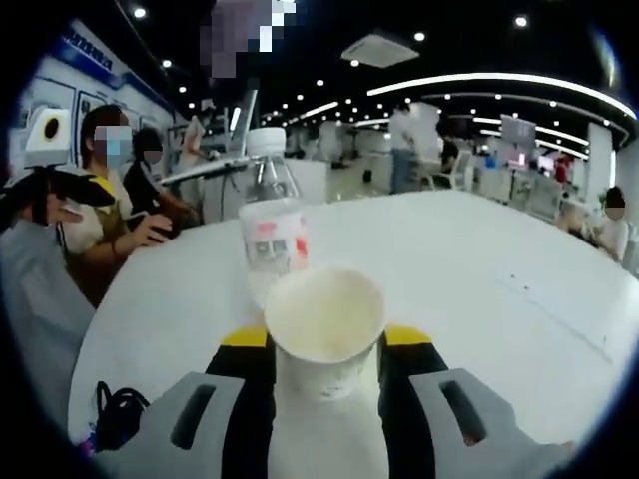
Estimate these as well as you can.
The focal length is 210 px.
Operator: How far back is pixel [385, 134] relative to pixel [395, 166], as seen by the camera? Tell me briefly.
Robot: I'd say 160.8 centimetres.
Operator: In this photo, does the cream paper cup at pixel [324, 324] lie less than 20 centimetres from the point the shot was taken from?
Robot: yes
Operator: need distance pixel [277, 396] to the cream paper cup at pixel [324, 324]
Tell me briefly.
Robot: It comes to 8.3 centimetres.
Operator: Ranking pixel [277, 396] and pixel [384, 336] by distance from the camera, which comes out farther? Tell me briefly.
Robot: It's pixel [277, 396].
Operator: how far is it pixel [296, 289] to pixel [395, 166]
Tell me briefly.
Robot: ~362.8 centimetres
